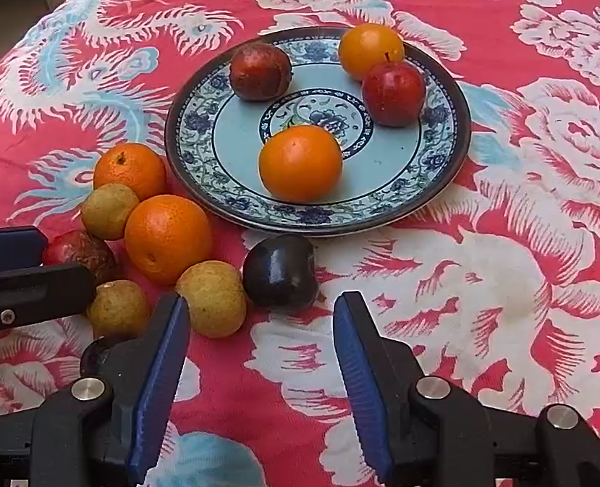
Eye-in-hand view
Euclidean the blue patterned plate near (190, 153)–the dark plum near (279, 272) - 0.087 m.
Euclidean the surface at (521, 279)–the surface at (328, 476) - 0.105 m.
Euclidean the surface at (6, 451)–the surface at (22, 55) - 0.364 m.
